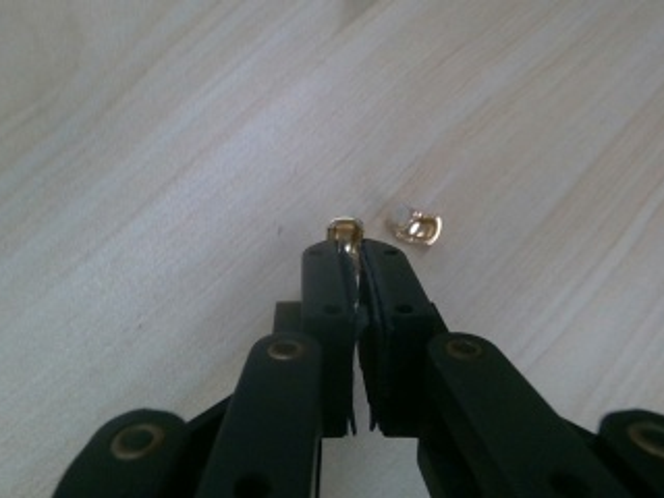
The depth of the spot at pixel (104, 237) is 4.6in.
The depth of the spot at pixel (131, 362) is 4.5in.
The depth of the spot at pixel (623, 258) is 5.8in.
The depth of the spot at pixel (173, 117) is 4.9in.
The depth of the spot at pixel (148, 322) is 4.6in.
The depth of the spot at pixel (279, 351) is 2.8in.
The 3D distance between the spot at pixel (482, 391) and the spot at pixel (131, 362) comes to 3.5in.
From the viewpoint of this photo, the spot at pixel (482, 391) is 2.5in away.
